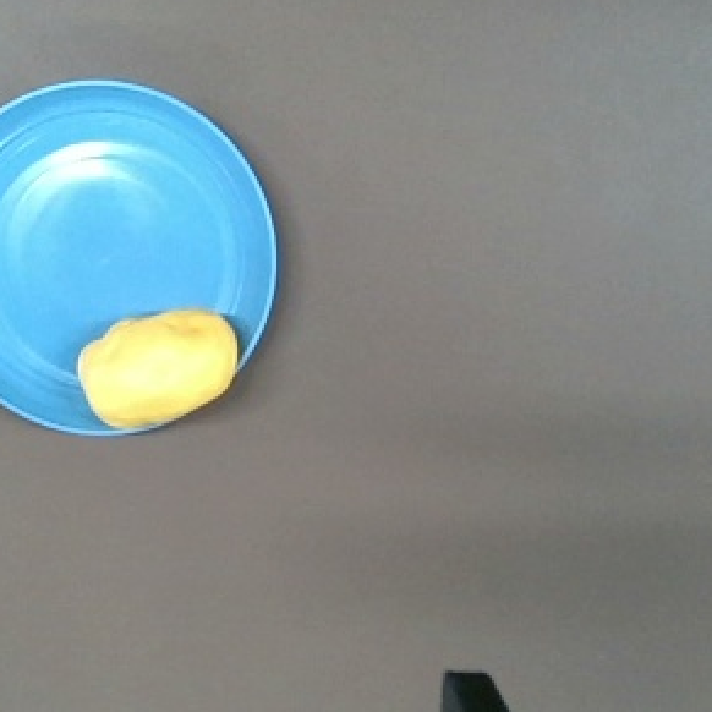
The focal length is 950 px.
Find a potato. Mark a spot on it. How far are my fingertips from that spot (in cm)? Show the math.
Where the fingertips would meet: pixel (171, 688), depth ≈ 16.4 cm
Potato: pixel (155, 365), depth ≈ 51.2 cm
Ahead = object depth - fingertip depth = 51.2 - 16.4 = 34.8 cm
Right of the fingertips ≈ -3.1 cm
Down from the fingertips ≈ -4.8 cm
Distance = √(ahead² + right² + down²) = √(34.8² + (-3.1)² + (-4.8)²) = 35.3 cm
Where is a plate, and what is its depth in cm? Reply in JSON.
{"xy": [94, 204], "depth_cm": 54.9}
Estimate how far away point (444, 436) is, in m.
0.57
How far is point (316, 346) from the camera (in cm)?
56.5
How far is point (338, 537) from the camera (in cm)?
58.2
